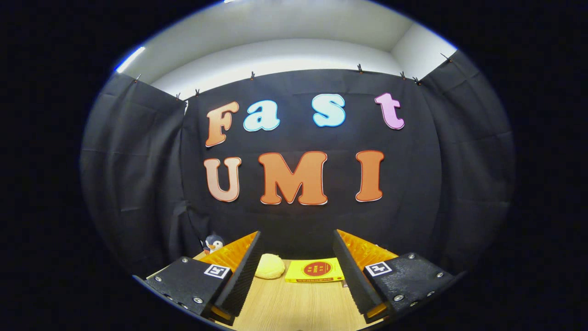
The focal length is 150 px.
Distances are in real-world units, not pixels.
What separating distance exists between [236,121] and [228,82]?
0.601 m

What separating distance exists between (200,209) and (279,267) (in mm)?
768

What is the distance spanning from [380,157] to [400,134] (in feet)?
0.781

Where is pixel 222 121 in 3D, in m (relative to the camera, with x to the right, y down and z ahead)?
(-0.545, -0.415, 0.928)

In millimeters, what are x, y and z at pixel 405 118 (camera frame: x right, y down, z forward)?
(690, -392, 741)

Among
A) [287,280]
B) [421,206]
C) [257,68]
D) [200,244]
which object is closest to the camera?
[287,280]

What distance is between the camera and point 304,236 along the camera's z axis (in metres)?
0.772

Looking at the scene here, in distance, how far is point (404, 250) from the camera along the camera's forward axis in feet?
2.222

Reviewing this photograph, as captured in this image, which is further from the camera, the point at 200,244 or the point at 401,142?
the point at 200,244

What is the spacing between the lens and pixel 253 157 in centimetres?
85.4

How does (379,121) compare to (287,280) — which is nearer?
(287,280)

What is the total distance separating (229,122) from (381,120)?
0.988 m

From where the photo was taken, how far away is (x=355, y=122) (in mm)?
787

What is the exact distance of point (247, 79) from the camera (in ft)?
3.100

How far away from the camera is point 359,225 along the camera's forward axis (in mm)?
736

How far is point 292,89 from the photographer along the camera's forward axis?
86.5cm

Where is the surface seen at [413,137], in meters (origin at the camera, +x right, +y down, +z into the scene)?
(0.718, -0.245, 0.725)

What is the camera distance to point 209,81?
3.552 ft

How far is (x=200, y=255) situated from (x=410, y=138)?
5.056 ft

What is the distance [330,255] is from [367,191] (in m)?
0.472

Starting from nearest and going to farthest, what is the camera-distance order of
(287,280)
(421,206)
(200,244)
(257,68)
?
(287,280) < (421,206) < (200,244) < (257,68)

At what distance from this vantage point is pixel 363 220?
0.737 metres

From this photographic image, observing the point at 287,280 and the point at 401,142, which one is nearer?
the point at 287,280
